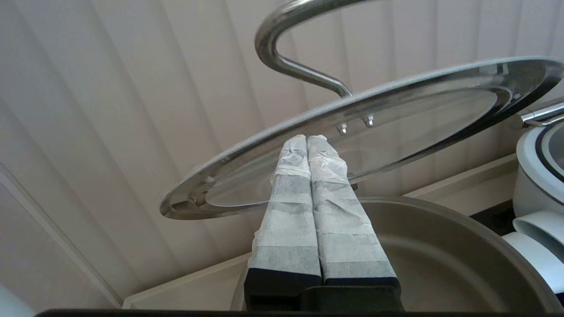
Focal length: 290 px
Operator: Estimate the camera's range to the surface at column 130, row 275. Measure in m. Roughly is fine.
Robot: 0.51
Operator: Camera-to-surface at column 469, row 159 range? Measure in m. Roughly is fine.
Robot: 0.56
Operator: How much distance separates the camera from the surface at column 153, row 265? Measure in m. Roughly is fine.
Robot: 0.51
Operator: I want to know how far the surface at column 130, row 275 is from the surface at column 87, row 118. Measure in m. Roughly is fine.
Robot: 0.29
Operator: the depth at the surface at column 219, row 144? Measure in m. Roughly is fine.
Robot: 0.44
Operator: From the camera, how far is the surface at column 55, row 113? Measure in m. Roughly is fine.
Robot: 0.37
